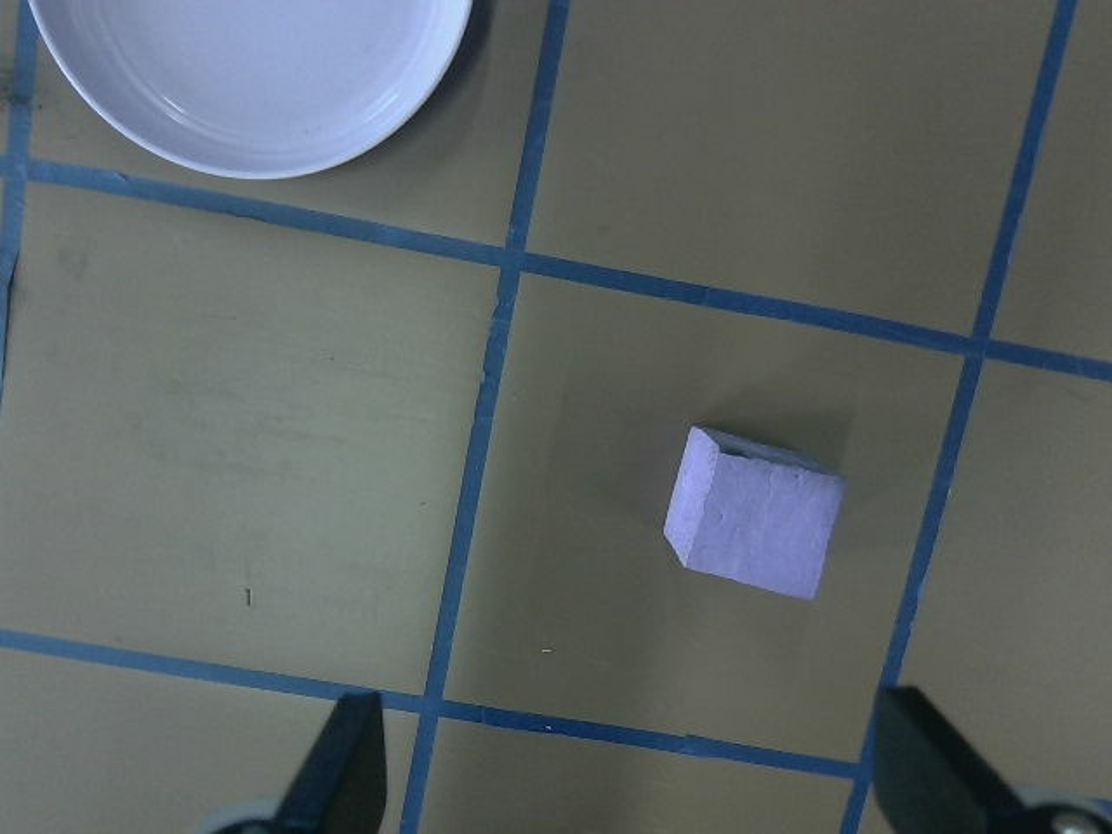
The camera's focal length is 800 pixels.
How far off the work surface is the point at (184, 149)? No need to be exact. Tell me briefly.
Its height is 0.02 m.
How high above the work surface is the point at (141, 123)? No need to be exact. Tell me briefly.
Its height is 0.02 m.
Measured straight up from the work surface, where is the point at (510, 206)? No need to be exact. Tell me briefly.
Its height is 0.00 m.
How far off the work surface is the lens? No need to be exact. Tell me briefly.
It's 0.40 m up.
